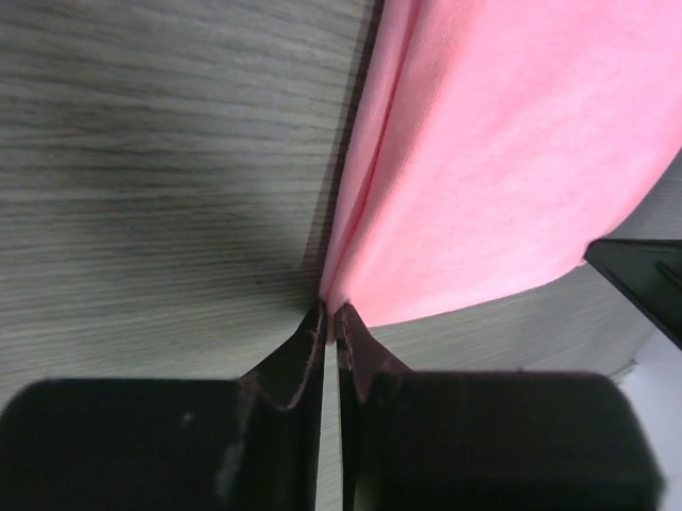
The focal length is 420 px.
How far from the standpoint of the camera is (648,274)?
23.0 centimetres

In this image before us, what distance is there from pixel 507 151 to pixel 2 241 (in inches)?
5.63

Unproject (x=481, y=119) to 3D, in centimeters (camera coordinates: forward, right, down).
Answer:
(12.7, 4.3, -4.2)

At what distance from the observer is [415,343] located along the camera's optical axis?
208 millimetres

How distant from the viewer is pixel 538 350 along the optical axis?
0.33m

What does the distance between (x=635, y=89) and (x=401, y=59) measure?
0.12 meters

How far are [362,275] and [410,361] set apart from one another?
9.5 centimetres

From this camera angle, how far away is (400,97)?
0.359 feet

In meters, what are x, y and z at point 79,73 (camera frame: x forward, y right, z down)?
(0.075, -0.048, -0.033)

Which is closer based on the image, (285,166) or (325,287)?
(285,166)

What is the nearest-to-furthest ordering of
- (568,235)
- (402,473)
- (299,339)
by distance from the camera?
1. (402,473)
2. (299,339)
3. (568,235)

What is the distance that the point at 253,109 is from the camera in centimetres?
9.6

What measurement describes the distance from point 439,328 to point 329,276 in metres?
0.10

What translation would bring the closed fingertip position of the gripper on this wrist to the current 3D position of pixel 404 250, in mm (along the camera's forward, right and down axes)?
(-4, 25, -21)

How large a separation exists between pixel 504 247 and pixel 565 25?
8.6 centimetres

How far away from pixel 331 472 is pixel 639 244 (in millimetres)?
219

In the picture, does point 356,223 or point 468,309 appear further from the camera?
point 468,309

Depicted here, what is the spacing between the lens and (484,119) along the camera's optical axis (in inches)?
5.04

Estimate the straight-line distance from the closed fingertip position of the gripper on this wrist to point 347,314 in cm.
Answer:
2.3

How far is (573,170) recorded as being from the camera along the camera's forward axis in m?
0.17

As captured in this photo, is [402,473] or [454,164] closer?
[402,473]

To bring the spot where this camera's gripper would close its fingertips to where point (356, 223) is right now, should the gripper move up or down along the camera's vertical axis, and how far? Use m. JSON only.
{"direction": "up", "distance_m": 0.029}

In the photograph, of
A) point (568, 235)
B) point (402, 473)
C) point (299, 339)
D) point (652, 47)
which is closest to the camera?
point (402, 473)

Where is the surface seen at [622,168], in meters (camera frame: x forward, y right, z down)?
(0.197, 0.134, -0.042)

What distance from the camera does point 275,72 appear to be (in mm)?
94

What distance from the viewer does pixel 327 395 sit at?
0.19 m

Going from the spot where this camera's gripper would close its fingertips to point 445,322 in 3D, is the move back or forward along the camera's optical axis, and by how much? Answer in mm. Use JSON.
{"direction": "forward", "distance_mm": 64}
